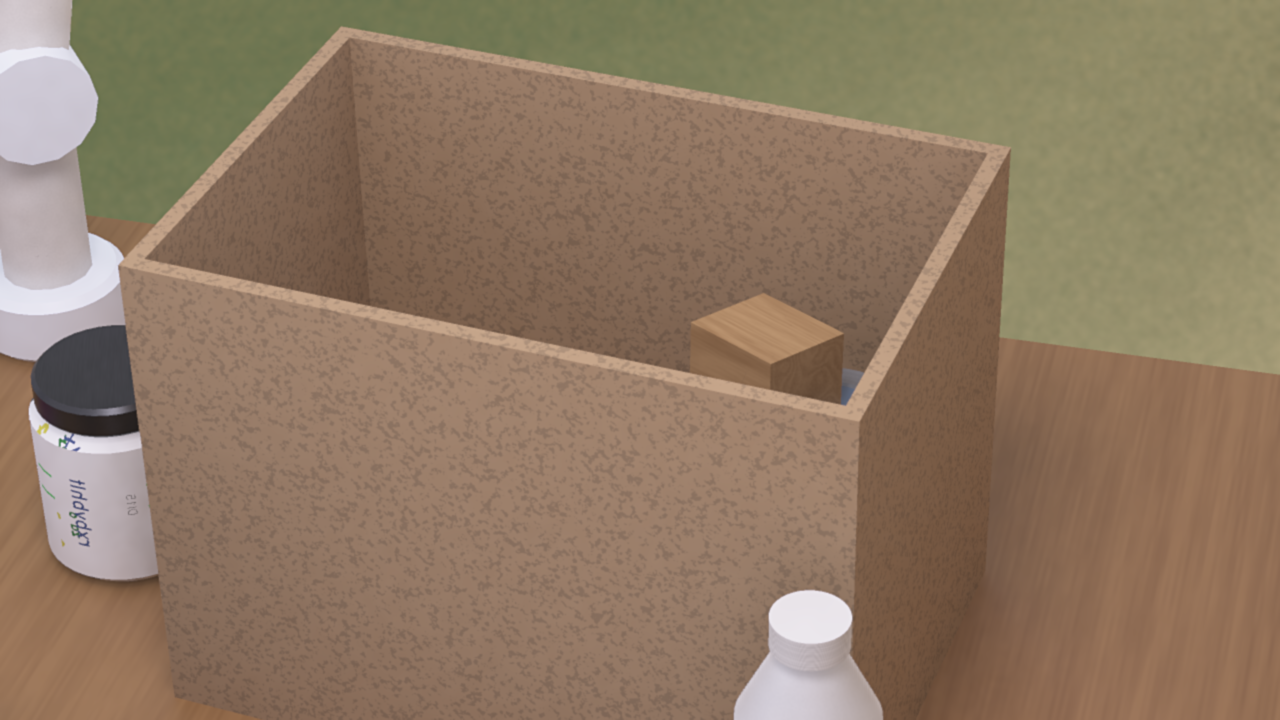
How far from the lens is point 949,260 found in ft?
3.995

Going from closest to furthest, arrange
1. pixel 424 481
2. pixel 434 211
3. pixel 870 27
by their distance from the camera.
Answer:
1. pixel 424 481
2. pixel 434 211
3. pixel 870 27

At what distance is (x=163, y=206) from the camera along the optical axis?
294.1 cm

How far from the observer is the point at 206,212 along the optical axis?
1.269 m

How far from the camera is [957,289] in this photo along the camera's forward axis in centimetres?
124.1

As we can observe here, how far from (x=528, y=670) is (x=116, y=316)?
393mm

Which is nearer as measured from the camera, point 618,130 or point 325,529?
point 325,529

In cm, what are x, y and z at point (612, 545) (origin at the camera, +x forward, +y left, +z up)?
(120.8, 1.0, -7.1)

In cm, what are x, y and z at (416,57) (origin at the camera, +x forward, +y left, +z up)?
(135.9, 9.6, 13.0)

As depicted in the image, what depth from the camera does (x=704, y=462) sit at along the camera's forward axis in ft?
3.834

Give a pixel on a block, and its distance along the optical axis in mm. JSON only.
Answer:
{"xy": [769, 349], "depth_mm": 1270}

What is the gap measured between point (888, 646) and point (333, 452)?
0.759ft

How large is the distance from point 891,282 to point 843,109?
1.748 metres

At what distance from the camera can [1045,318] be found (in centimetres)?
276.8

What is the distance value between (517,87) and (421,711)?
0.267 m

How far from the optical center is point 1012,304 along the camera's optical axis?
109.71 inches

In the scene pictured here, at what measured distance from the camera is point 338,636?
1.291m

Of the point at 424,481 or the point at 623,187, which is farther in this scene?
the point at 623,187
